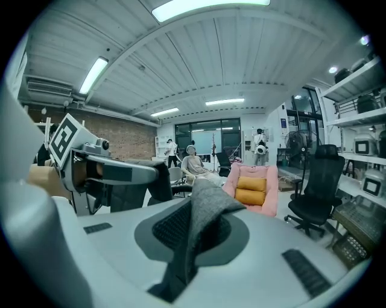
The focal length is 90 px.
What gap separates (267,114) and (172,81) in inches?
169.00

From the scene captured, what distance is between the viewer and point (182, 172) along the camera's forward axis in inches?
80.35

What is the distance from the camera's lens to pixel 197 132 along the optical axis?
497.9cm

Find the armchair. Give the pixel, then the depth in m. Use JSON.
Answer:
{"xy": [269, 195], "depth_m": 0.791}

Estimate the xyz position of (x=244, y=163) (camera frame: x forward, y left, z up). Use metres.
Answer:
(3.678, -2.157, -0.453)

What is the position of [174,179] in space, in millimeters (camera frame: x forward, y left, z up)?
(1863, 430, -552)

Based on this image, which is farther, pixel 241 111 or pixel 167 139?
pixel 167 139

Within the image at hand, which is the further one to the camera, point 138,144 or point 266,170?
point 138,144

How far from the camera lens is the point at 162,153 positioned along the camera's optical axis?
5095 mm

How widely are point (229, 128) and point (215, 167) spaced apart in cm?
205.8

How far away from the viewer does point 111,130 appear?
9.170 ft

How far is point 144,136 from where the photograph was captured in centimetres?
445.2

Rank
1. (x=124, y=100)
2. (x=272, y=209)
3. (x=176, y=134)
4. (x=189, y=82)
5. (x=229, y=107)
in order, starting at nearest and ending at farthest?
(x=272, y=209), (x=189, y=82), (x=124, y=100), (x=229, y=107), (x=176, y=134)

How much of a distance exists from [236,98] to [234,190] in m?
2.564

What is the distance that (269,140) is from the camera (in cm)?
317.7

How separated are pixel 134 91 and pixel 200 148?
390.1cm

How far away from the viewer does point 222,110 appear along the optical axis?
4190mm

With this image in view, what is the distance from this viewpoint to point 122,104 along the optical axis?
268.6cm
